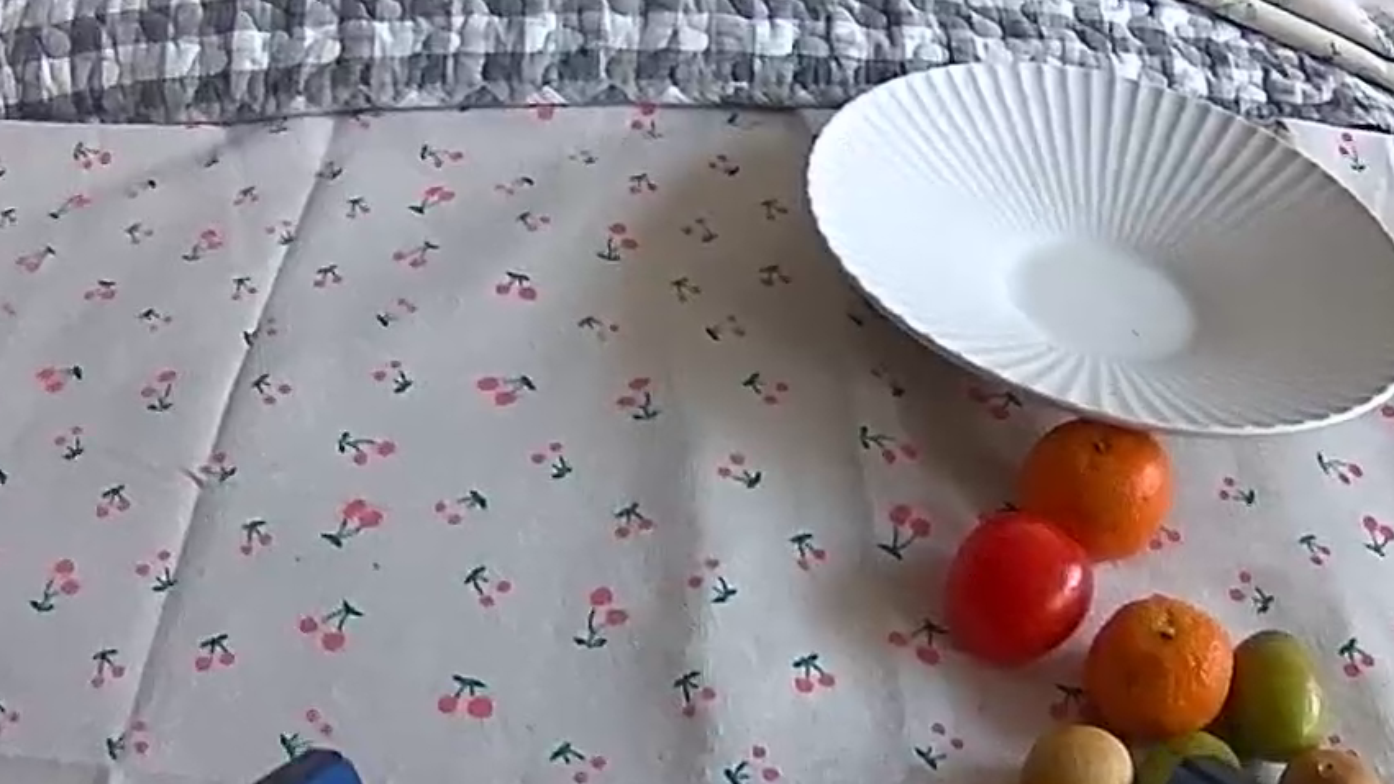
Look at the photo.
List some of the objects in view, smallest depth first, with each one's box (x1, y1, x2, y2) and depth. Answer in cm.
1. green fruit: [1217, 630, 1325, 761], 28.2 cm
2. red tomato: [946, 513, 1094, 666], 30.0 cm

